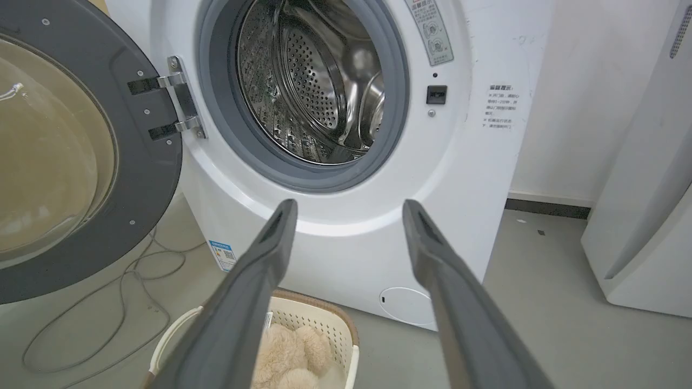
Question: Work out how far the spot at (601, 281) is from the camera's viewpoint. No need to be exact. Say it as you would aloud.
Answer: Fifty-seven centimetres.

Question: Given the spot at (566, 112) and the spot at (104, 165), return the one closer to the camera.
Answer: The spot at (104, 165).

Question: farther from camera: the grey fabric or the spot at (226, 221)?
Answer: Grey fabric not visible.

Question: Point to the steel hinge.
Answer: (180, 102)

